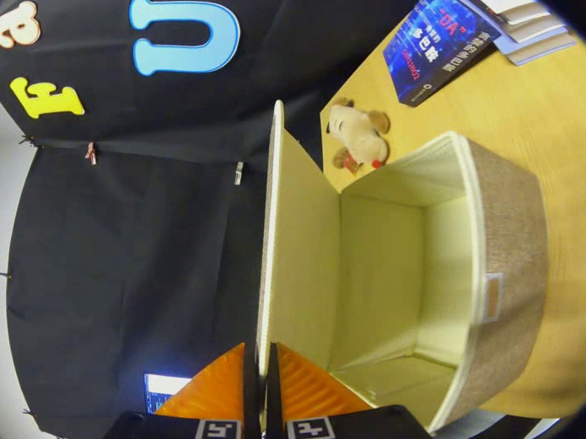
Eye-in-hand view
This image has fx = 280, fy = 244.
**Question:** Which is closer: the black cloth wall at 120,256, the small plush toy at 360,137? Answer in JSON.
**Answer:** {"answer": "small plush toy"}

**Question:** Which is closer: the point at 444,327, the point at 230,288? Answer in JSON.
**Answer:** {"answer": "point at 444,327"}

**Question:** Which is closer: the point at 45,339, the point at 491,289? Answer in JSON.
**Answer:** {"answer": "point at 491,289"}

